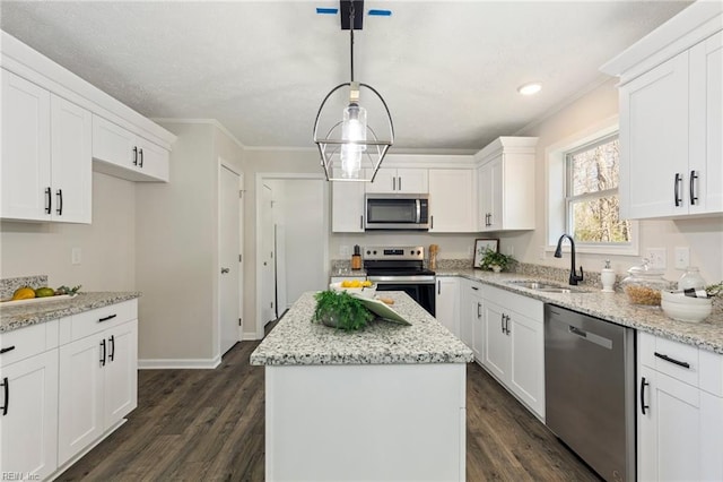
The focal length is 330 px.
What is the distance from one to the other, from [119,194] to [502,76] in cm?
339

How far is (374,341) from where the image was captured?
4.03ft

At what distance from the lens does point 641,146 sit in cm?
177

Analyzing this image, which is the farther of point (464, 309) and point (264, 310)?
point (264, 310)

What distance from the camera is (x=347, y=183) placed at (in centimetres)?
396

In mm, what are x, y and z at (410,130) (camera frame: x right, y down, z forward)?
(530, -1188, 3596)

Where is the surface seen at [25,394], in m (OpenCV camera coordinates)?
(-1.55, 0.71, 1.54)

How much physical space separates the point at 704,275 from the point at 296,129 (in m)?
3.36

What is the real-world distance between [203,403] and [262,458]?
951mm

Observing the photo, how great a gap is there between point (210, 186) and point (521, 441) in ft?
10.9

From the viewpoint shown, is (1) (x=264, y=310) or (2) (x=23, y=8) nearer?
(2) (x=23, y=8)

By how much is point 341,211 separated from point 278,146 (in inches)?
45.9

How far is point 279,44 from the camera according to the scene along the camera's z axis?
6.56ft

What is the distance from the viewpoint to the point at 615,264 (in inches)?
93.5

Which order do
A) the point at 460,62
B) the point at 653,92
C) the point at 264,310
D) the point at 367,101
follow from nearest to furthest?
1. the point at 653,92
2. the point at 460,62
3. the point at 367,101
4. the point at 264,310

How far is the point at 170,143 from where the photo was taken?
10.6 ft

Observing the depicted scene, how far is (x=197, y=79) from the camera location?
2447 millimetres

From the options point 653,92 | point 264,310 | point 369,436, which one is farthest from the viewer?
point 264,310

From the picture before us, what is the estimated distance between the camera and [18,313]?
1637mm

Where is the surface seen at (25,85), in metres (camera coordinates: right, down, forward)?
(-1.79, -0.83, 1.78)

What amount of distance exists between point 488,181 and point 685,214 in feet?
7.33

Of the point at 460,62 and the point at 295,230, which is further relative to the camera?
the point at 295,230

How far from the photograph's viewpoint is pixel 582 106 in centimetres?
268
